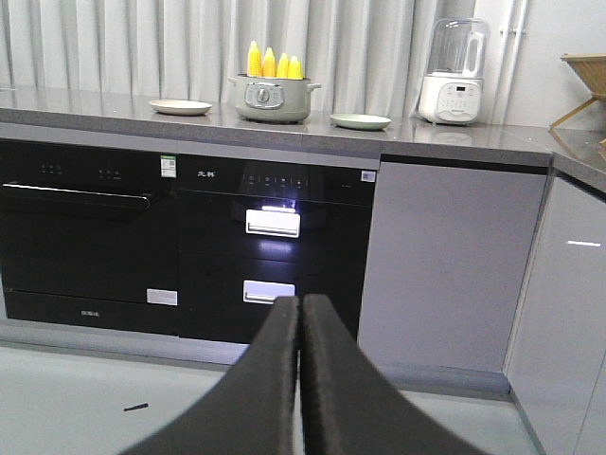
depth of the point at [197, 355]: 163.1 centimetres
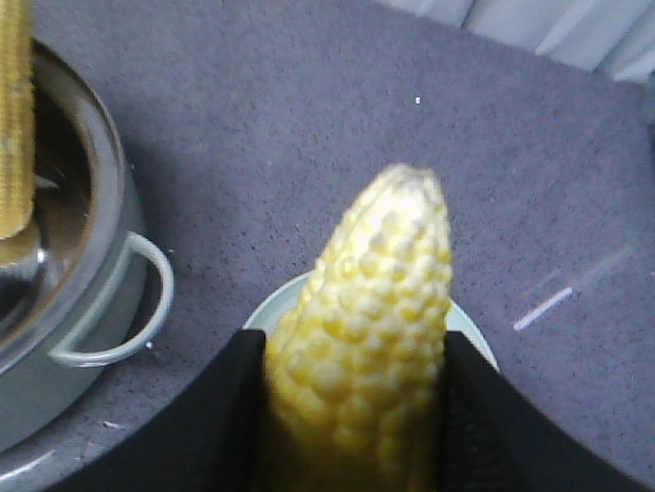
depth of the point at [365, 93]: 57.2 centimetres
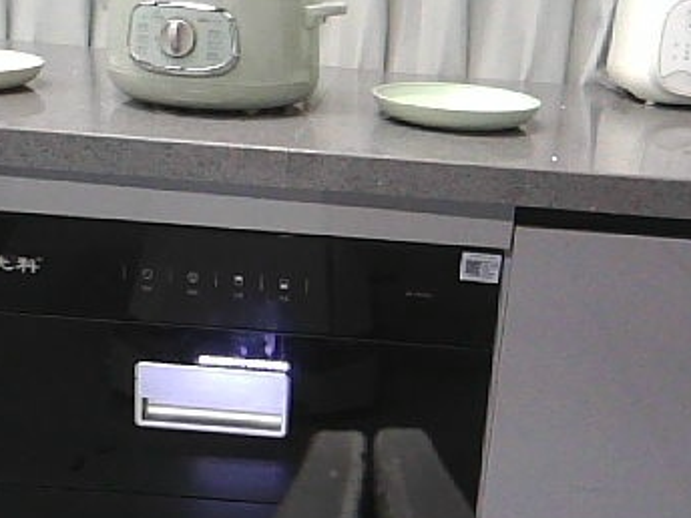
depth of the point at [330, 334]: 105.5 centimetres
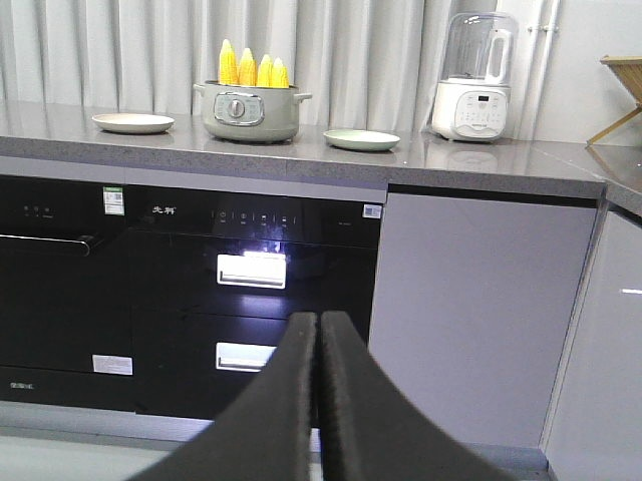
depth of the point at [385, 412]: 7.6 centimetres
